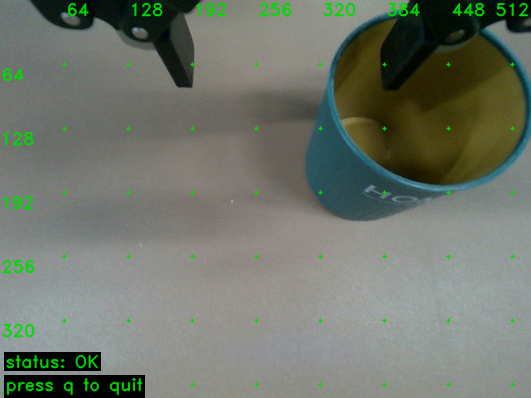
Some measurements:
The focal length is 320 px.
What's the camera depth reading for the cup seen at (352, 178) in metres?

0.143m.

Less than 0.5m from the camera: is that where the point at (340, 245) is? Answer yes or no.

Yes.

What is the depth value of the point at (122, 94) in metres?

0.229m.

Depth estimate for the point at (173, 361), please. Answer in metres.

0.190m.

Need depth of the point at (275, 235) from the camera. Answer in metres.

0.208m.

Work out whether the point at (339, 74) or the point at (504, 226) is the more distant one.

The point at (504, 226).

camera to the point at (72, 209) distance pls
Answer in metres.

0.210m.

